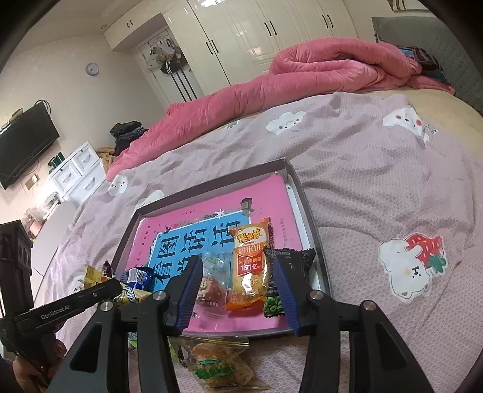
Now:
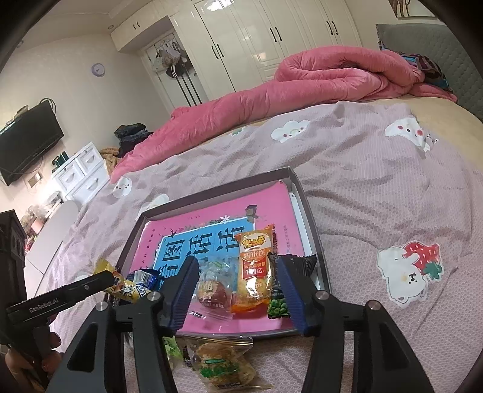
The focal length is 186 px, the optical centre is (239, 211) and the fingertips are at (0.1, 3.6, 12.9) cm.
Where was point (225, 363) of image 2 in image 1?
[220, 364]
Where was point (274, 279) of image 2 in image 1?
[270, 275]
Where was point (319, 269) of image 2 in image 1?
[318, 264]
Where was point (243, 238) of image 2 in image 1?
[237, 233]
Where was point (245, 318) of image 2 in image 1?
[242, 316]
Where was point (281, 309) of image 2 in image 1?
[278, 307]
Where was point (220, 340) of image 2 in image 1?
[215, 340]
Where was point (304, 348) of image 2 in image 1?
[304, 347]
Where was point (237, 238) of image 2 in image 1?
[232, 233]
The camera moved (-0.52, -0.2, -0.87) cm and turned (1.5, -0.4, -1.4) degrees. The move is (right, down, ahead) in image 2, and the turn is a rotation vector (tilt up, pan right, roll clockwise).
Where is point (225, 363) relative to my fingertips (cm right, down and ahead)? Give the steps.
Match in image 1: (220, 364)
Lens distortion: too large to triangulate
Depth ~ 11.1 cm
Right of the camera ~ -1.2 cm
Down from the camera ~ 12.2 cm
Offset = (right, down, depth) - fingertips = (-1.2, 12.2, 11.1) - (0.1, 3.6, 12.9) = (-1.3, 8.6, -1.8) cm
Would the fingertips close on that exact spot? no
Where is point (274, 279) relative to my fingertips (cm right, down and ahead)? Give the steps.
Match in image 1: (270, 275)
Lens distortion: small
Corrected for the turn = (270, 275) rotated by (-1.5, 0.4, 1.4) degrees = (270, 281)
Shift in x = 270 - 274 = -4 px, too small to triangulate
Depth ~ 15.9 cm
Right of the camera ~ 3.2 cm
Down from the camera ~ 6.2 cm
Offset = (right, down, depth) - fingertips = (3.2, 6.2, 15.9) - (0.1, 3.6, 12.9) = (3.1, 2.6, 3.0) cm
Would the fingertips close on that exact spot? no
